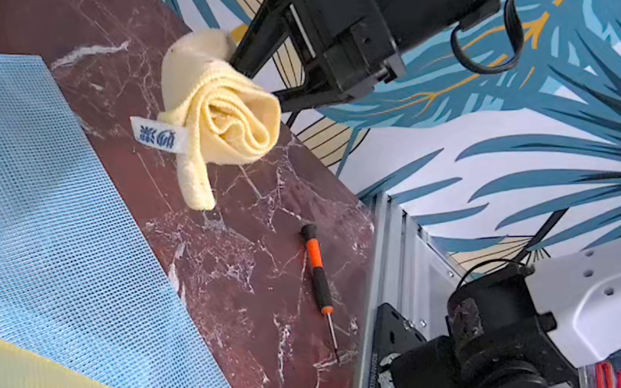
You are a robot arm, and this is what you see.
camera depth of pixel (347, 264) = 0.601 meters.
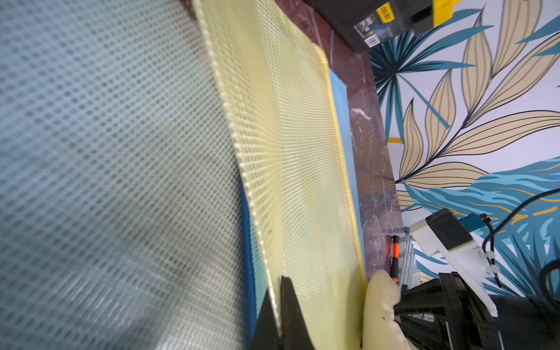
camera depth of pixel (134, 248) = 0.086 meters.
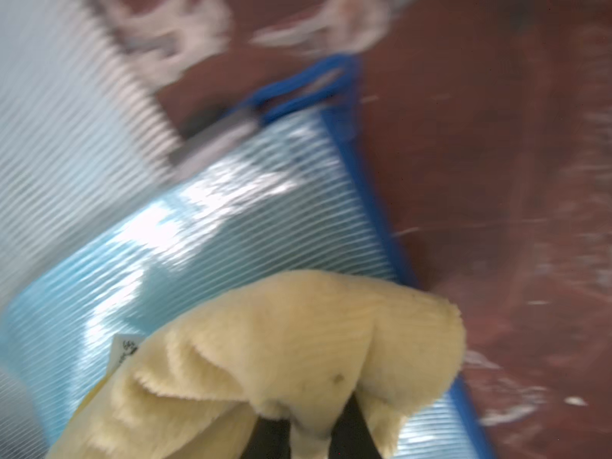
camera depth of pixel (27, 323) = 0.143 meters.
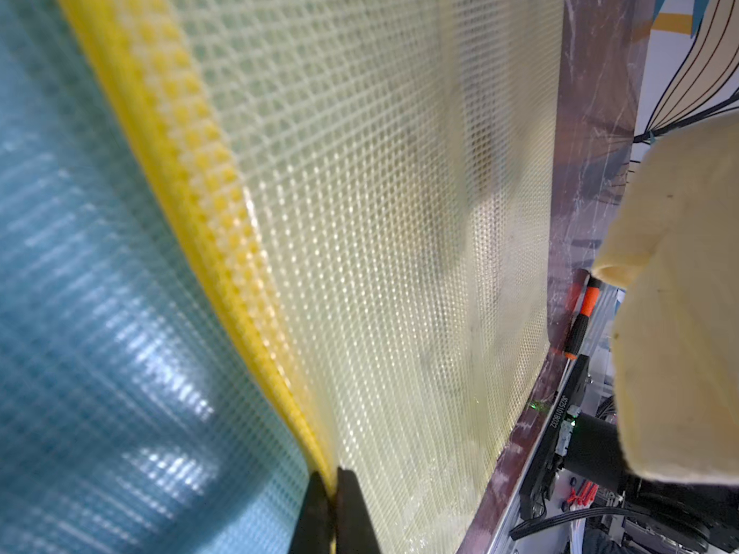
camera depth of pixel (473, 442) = 0.212 meters.
